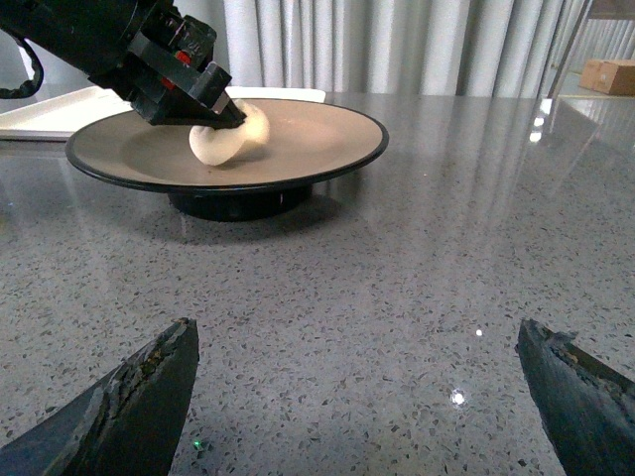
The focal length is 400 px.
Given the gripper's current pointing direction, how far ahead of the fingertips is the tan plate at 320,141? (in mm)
Approximately 255 millimeters
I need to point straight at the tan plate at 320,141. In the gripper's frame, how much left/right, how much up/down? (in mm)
Left by 6 millimeters, down by 23 millimeters
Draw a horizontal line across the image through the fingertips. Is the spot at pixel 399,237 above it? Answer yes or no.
Yes
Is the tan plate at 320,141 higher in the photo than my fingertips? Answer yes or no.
Yes
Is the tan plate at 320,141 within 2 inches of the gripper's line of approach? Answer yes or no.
Yes
